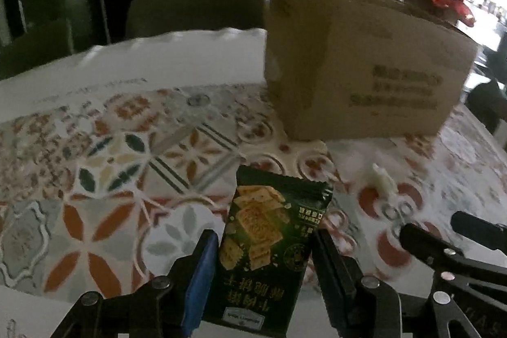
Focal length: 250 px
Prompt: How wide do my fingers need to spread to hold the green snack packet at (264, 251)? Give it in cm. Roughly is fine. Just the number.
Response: 4

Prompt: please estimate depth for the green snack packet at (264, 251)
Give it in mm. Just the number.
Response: 114

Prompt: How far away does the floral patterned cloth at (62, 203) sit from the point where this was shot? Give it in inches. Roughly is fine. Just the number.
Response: 7

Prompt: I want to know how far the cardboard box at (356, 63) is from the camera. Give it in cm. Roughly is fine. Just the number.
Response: 19

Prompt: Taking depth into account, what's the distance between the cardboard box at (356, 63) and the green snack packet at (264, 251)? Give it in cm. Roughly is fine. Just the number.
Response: 17

